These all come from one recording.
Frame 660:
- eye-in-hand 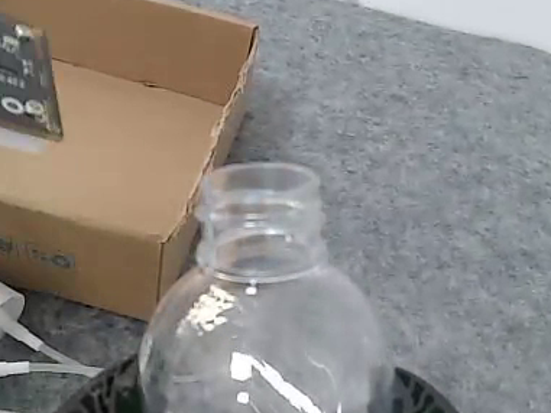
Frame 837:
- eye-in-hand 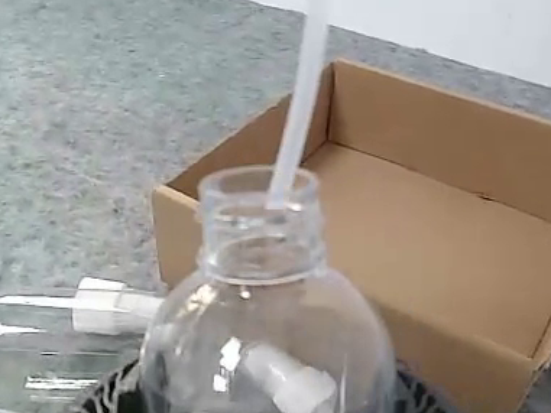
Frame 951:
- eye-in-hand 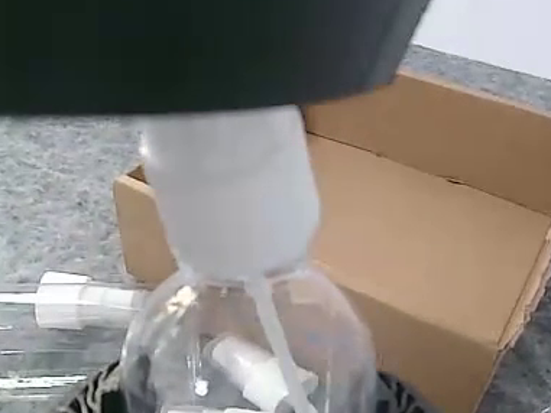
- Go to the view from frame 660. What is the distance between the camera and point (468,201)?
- About 34.8 centimetres
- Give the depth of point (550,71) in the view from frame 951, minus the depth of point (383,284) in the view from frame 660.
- 14.9 centimetres
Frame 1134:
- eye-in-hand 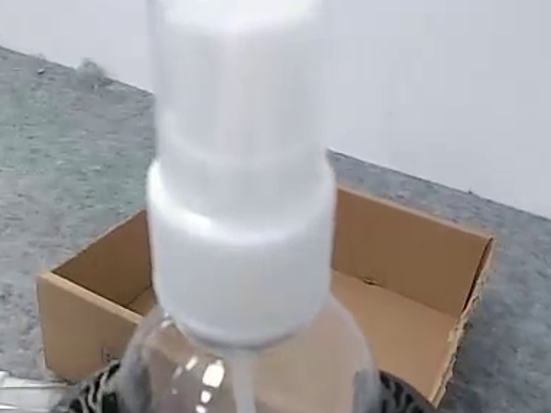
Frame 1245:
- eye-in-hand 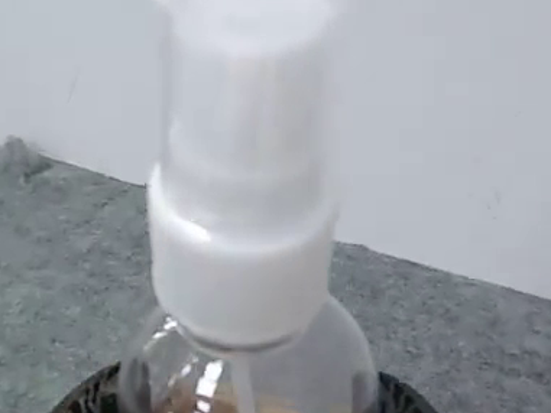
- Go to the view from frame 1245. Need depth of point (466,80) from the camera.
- About 26.5 centimetres
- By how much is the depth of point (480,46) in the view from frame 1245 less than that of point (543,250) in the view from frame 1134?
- 16.8 centimetres
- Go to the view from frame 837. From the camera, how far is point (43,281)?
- About 29.8 centimetres
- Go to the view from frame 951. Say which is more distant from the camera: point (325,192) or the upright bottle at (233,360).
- Point (325,192)
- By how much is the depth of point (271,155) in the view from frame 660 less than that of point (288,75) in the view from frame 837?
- 11.3 centimetres
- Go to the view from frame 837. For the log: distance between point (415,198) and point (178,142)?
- About 14.3 centimetres
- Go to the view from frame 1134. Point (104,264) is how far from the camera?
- About 31.2 centimetres
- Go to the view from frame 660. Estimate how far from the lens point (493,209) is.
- About 34.6 centimetres
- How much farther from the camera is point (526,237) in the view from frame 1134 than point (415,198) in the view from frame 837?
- 8.6 centimetres
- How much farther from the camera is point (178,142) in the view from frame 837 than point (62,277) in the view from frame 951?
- 11.5 centimetres
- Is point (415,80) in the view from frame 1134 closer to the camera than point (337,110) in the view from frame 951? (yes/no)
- No
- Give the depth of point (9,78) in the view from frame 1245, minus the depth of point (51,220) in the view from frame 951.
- 6.6 centimetres
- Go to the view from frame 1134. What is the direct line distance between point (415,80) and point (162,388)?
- About 40.2 centimetres
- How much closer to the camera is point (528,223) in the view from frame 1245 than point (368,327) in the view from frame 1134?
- 5.6 centimetres
